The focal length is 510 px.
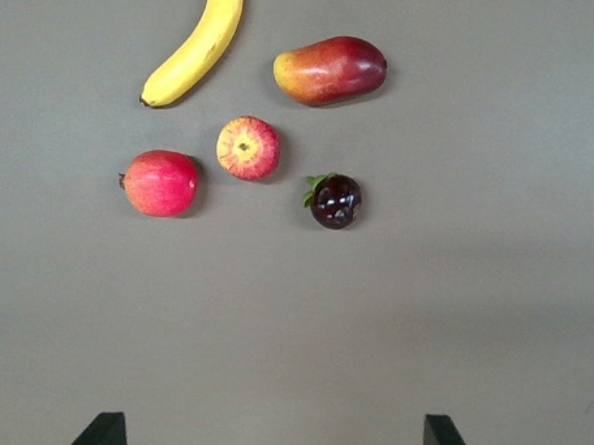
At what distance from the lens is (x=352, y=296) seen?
0.612m

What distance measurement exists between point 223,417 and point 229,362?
7.5 centimetres

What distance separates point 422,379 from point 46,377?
48.5 centimetres

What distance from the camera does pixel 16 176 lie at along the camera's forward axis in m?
0.628

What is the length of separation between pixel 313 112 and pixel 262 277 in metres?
0.206

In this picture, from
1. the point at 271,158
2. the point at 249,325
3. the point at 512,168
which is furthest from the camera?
the point at 249,325

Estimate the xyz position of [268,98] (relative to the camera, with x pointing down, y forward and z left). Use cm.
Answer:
(-14.5, 59.8, 3.2)

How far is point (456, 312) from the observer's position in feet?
1.983

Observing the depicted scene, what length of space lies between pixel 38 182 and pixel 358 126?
397 millimetres

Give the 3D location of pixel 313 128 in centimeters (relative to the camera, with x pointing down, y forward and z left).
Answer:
(-11.0, 59.7, -1.9)

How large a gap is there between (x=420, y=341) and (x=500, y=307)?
0.105 meters

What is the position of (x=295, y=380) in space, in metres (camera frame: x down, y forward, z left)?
(0.200, 0.628, 0.002)

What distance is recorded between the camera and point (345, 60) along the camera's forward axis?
53.3 centimetres

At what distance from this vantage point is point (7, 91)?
2.033ft

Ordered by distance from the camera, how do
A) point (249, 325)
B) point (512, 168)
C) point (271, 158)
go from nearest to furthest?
point (271, 158) → point (512, 168) → point (249, 325)

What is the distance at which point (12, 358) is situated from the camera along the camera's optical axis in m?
0.652

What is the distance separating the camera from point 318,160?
0.600 meters

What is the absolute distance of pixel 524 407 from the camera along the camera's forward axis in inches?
23.96

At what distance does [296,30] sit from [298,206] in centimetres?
20.1

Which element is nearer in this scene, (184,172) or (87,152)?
(184,172)

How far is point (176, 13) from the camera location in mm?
598

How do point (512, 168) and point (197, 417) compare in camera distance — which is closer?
point (512, 168)

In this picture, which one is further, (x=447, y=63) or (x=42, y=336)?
(x=42, y=336)
